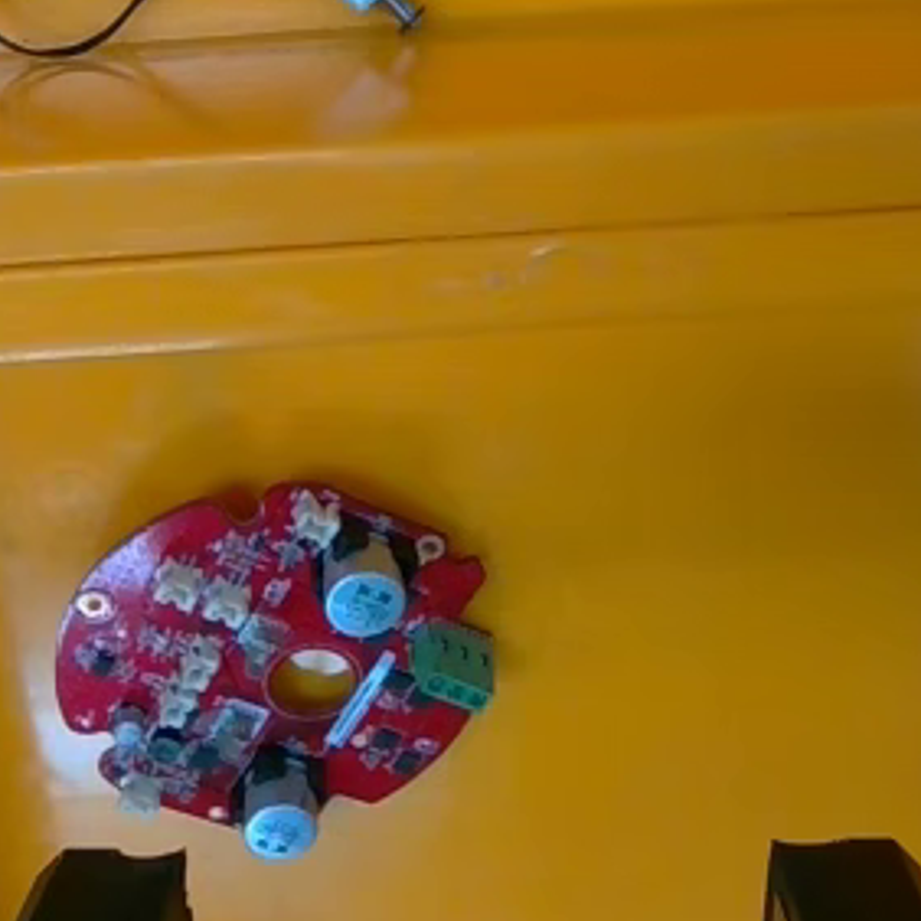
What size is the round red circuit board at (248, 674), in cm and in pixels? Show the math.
Actual size: about 9.5 cm
Edge pixels: (102, 778), (447, 535)
Apparent size = sqrt((447 - 102)^2 + (778 - 535)^2) = 422 px
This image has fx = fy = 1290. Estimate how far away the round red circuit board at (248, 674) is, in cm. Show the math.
Depth = focal length * actual size / apparent size = 1290 * 9.5 / 422 = 29.0 cm
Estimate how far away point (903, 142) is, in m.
0.18
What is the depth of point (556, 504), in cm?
27.2
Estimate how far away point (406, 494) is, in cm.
27.1
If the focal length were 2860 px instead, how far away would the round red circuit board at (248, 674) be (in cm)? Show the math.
Depth = focal length * actual size / apparent size = 2860 * 9.5 / 422 = 64.4 cm
